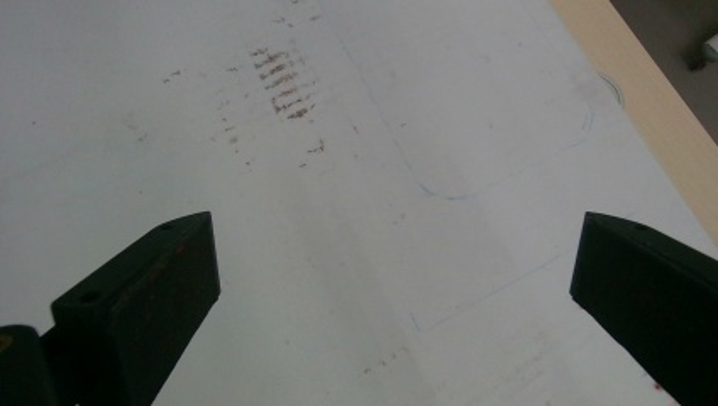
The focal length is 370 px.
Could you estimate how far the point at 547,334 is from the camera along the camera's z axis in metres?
0.27

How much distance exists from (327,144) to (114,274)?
234 mm

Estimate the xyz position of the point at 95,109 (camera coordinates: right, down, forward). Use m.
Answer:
(-0.202, -0.072, 0.281)

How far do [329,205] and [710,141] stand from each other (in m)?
0.37

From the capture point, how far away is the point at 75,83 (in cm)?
28.5

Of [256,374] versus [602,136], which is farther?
[602,136]

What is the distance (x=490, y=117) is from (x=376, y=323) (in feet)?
0.63

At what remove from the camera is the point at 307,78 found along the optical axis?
0.998ft

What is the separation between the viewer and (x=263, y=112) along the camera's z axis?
0.960ft

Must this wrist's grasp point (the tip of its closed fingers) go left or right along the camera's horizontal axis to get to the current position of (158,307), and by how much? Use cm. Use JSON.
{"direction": "left", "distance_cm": 4.6}

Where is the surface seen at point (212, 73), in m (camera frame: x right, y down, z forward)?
(-0.119, -0.105, 0.298)

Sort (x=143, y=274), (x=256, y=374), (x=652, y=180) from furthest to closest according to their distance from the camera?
(x=652, y=180), (x=256, y=374), (x=143, y=274)

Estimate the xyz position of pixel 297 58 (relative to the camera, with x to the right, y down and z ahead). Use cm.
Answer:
(-5.1, -12.1, 30.9)

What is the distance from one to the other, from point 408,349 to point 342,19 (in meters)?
0.28

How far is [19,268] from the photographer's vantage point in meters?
0.25

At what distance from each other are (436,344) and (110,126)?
291mm

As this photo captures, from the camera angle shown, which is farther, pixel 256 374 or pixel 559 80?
pixel 559 80

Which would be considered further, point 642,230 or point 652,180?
point 652,180

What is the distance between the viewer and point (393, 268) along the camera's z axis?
0.883 feet

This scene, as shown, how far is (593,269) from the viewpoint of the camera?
0.290 ft

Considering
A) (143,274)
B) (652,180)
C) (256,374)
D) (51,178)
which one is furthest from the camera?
(652,180)

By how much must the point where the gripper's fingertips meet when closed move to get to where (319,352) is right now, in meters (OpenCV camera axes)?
(-0.035, 0.096, 0.137)

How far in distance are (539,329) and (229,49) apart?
1.073ft

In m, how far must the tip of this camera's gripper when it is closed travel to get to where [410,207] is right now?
0.17

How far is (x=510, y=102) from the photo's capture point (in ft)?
1.04

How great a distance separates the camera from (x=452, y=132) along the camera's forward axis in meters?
0.30

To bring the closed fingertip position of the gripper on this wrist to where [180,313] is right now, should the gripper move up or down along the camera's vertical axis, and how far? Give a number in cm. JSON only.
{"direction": "down", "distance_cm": 1.7}
